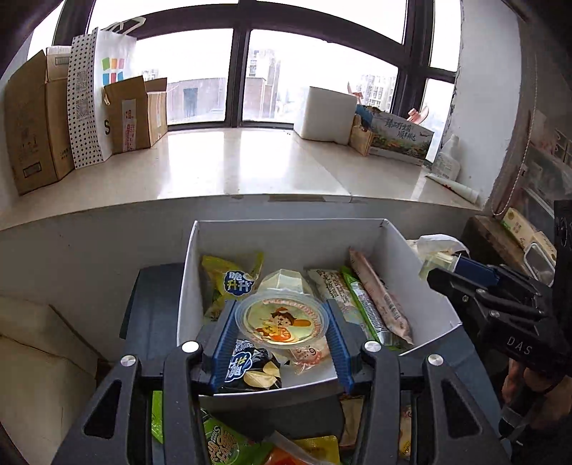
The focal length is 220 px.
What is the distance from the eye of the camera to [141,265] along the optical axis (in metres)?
0.34

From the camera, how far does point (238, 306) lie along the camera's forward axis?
0.11 m

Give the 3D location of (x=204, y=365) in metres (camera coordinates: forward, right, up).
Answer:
(0.068, -0.028, -0.042)

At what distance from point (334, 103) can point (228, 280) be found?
603mm

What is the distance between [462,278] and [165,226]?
36.4 centimetres

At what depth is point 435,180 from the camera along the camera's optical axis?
566mm

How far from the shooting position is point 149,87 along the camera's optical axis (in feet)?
1.62

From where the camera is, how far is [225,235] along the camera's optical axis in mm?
281

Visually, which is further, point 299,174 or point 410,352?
point 299,174

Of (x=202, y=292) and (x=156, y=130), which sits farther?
(x=156, y=130)

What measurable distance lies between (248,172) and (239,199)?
0.09m

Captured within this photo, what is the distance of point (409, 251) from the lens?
0.898ft

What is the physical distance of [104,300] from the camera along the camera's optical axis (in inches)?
14.38

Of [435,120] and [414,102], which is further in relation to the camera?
[414,102]

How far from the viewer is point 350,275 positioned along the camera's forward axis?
0.33m

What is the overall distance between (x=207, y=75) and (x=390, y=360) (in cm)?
87.9

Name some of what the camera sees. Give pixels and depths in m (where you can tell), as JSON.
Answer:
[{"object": "round jelly cup", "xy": [282, 324], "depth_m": 0.112}, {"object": "open white box", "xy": [196, 273]}, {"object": "dark tabletop", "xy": [150, 311], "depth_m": 0.280}, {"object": "window ledge", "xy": [232, 168]}]

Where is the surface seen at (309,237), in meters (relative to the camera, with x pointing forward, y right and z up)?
(0.311, 0.039, 0.015)
